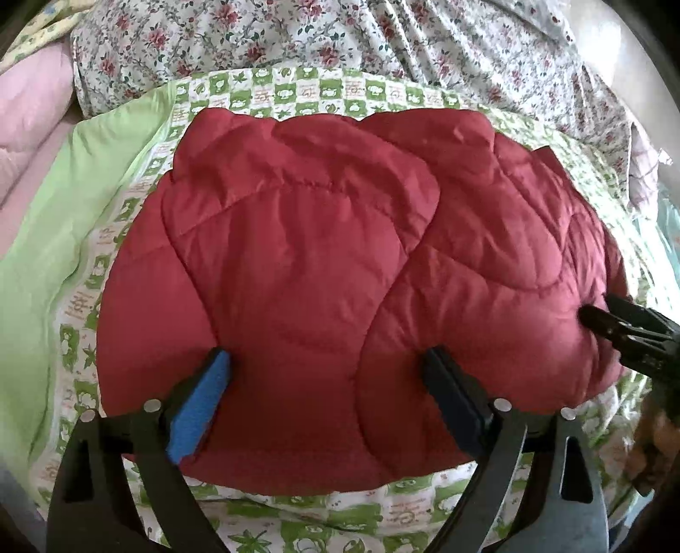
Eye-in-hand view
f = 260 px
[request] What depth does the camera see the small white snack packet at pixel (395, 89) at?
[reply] I can't find the small white snack packet in this picture.
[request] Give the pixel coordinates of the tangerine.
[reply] I can't tell, because I don't see any tangerine.
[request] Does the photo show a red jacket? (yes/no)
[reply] yes
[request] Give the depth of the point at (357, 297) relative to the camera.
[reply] roughly 11.5 cm
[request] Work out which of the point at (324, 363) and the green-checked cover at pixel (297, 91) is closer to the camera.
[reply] the point at (324, 363)
